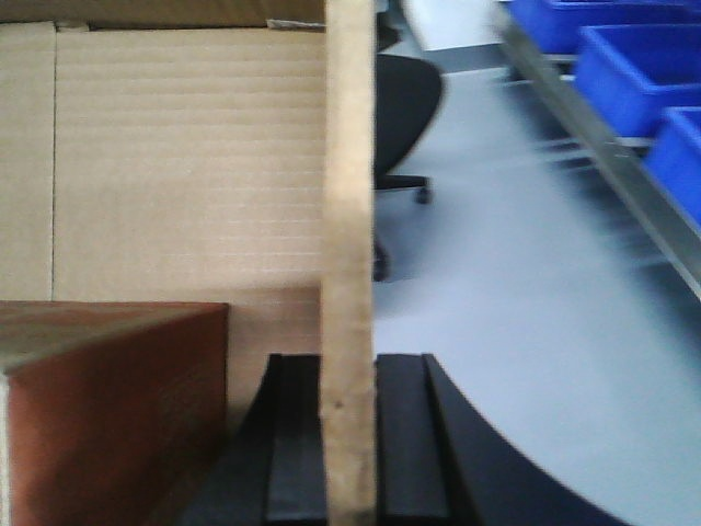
[request] Using depth, how far is the red-brown box @ <108, 406> from point <616, 393>?
(A) 21.0 in (B) 45.3 in
[reply] B
[request] The red-brown box @ <108, 406> is less than 10 in from camera, true?
(A) No (B) Yes
[reply] B
[request] Find the distance between point <616, 393> and the camera.
(A) 26.4 in (B) 43.1 in (C) 70.6 in
[reply] B
[request] Is point <91, 239> set back farther from the camera than point <102, 374>?
(A) Yes (B) No
[reply] A
[request] Give me the range from the camera to point <184, 359>.
(A) 7.6 in (B) 31.5 in (C) 19.6 in (D) 12.2 in
[reply] A
[request] Estimate depth: point <421, 462>.
(A) 3.2 in (B) 1.1 in (C) 1.9 in
[reply] A
[request] What depth would a depth sensor at the camera report for point <628, 333>?
(A) 43.4 in (B) 64.0 in
[reply] A
[request] quick q: point <174, 357> under 20 in from the cam?
(A) No (B) Yes
[reply] B
